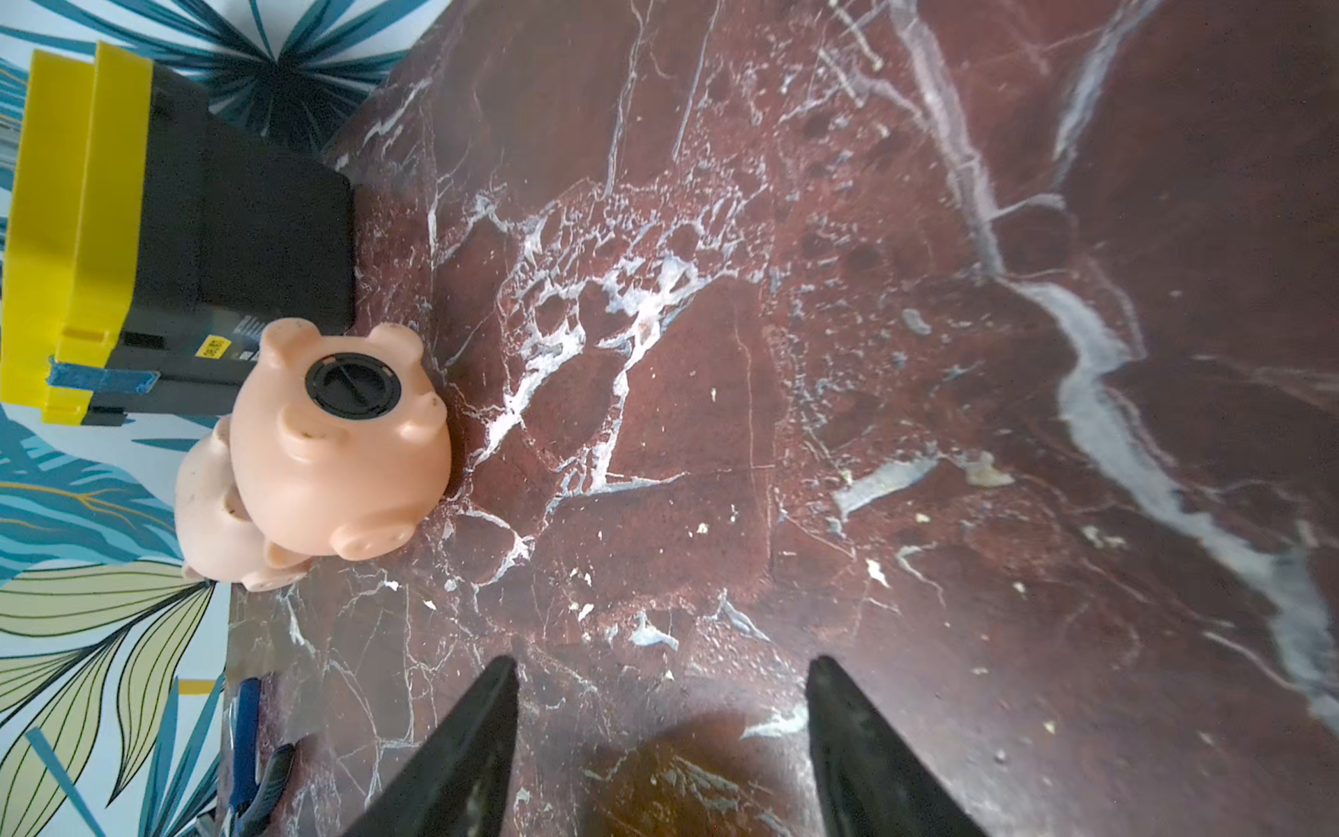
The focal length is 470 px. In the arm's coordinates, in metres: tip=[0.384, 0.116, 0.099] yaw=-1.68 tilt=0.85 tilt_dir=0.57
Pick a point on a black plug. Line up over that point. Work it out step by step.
Black plug: at (352, 388)
Spot straight below the gripper: (805, 602)
Offset right in the picture: about -0.222 m
Offset up in the picture: about 0.084 m
Picture right, in the arm's axes = (cos(yaw), sin(yaw)) = (cos(-1.68), sin(-1.68)) = (-0.109, -0.994)
Picture up, in the arm's axes = (-sin(yaw), cos(yaw)) = (0.994, -0.109)
Move = offset right * picture right + offset up * picture up = -0.222 * (-0.109, -0.994) + 0.084 * (0.994, -0.109) = (0.108, 0.212) m
Goal = tip + move = (0.384, 0.116) + (0.108, 0.212) = (0.492, 0.328) m
Length of the move = sqrt(0.108^2 + 0.212^2) = 0.238 m
Lined up before moving (within 0.02 m)? 0.238 >= 0.02, so no
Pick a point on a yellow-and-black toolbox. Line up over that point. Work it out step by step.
Yellow-and-black toolbox: at (145, 238)
Spot straight below the gripper: (805, 602)
Offset right in the picture: about -0.373 m
Offset up in the picture: about 0.180 m
Picture right, in the arm's axes = (cos(yaw), sin(yaw)) = (cos(-1.68), sin(-1.68)) = (-0.109, -0.994)
Picture up, in the arm's axes = (-sin(yaw), cos(yaw)) = (0.994, -0.109)
Move = offset right * picture right + offset up * picture up = -0.373 * (-0.109, -0.994) + 0.180 * (0.994, -0.109) = (0.220, 0.351) m
Goal = tip + move = (0.384, 0.116) + (0.220, 0.351) = (0.604, 0.467) m
Length of the move = sqrt(0.220^2 + 0.351^2) = 0.414 m
Lined up before moving (within 0.02 m)? 0.414 >= 0.02, so no
